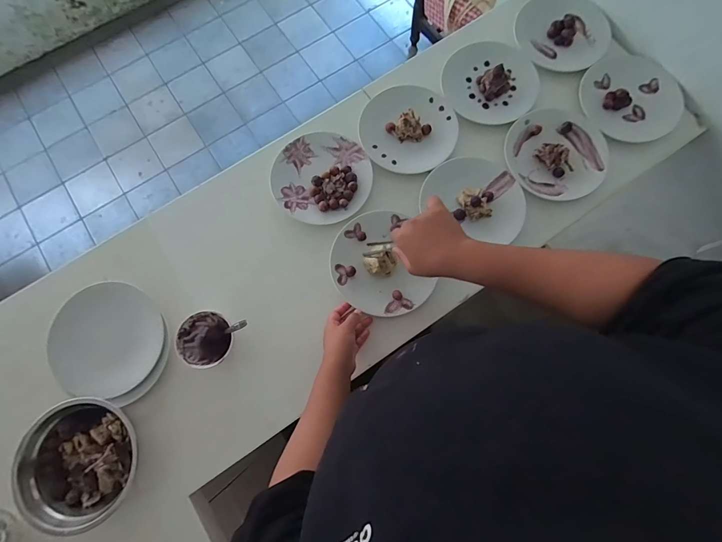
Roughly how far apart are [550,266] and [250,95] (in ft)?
5.98

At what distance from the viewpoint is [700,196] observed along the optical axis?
0.94m

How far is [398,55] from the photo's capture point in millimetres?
1883

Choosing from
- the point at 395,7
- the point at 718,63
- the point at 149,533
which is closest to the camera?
the point at 149,533

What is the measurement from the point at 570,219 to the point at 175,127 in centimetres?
181.1

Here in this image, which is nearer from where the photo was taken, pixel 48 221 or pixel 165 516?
pixel 165 516

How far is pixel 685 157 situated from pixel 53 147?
100.02 inches

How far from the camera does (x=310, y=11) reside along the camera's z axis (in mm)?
1974

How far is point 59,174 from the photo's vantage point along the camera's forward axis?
175.6cm

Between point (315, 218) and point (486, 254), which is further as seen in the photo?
point (315, 218)

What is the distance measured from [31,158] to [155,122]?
0.65 meters

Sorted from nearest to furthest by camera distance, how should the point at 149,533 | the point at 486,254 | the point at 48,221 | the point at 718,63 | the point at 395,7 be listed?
the point at 486,254
the point at 149,533
the point at 718,63
the point at 48,221
the point at 395,7

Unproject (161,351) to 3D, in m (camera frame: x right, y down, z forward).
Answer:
(-0.368, 0.148, 0.666)

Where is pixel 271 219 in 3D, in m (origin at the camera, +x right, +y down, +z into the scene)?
(-0.200, -0.115, 0.809)

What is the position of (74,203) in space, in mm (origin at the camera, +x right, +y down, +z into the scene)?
(-1370, -322, 1726)

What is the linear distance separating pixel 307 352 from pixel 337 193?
36.2 centimetres

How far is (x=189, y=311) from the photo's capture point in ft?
2.33

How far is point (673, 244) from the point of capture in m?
1.06

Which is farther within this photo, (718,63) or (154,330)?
(718,63)

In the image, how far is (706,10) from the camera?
2.271 feet

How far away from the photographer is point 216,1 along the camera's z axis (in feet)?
6.50

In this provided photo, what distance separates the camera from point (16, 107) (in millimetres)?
1907

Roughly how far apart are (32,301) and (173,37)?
6.038 feet
